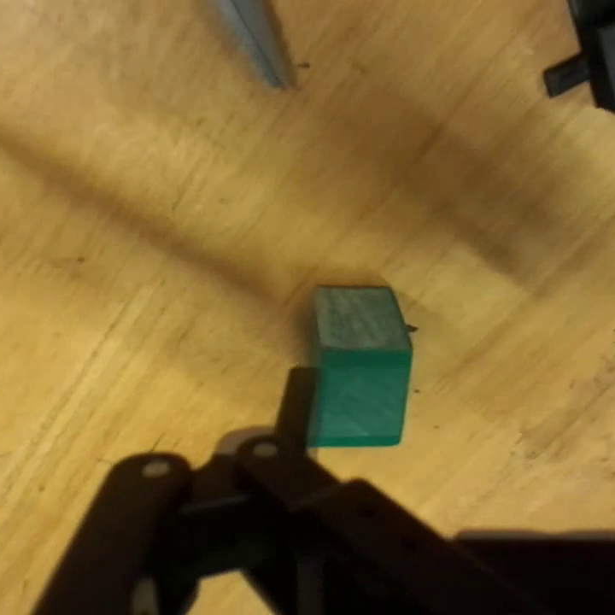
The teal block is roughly 1 in across.
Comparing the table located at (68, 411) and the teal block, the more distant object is the table.
